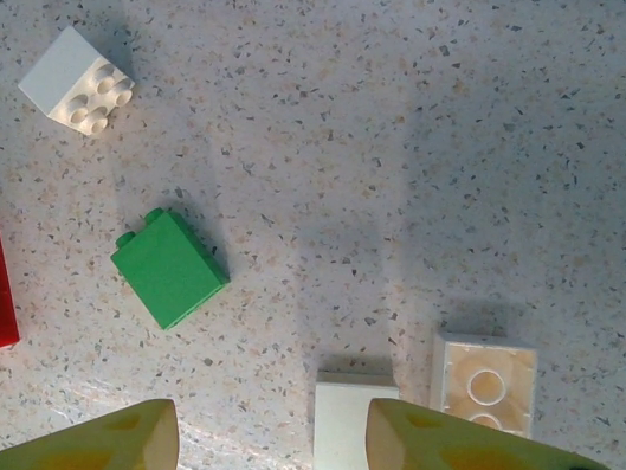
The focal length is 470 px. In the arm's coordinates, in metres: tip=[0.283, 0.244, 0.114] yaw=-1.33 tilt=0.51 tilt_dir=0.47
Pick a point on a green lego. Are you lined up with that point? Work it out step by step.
Green lego: at (163, 263)
Spot straight below the gripper: (301, 341)
Error right in the picture ≈ -0.053 m
Error up in the picture ≈ 0.034 m
Picture right, in the arm's axes = (cos(yaw), sin(yaw)) = (cos(-1.33), sin(-1.33)) = (0.238, -0.971)
Picture up, in the arm's axes = (-sin(yaw), cos(yaw)) = (0.971, 0.238)
Move = error right × picture right + error up × picture up = -0.053 × (0.238, -0.971) + 0.034 × (0.971, 0.238) = (0.020, 0.060) m
Target = tip + move = (0.283, 0.244) + (0.020, 0.060) = (0.303, 0.304) m
Length of the move = √(0.020² + 0.060²) = 0.063 m
Lined up (within 0.02 m)? 0.063 ≥ 0.02, so no
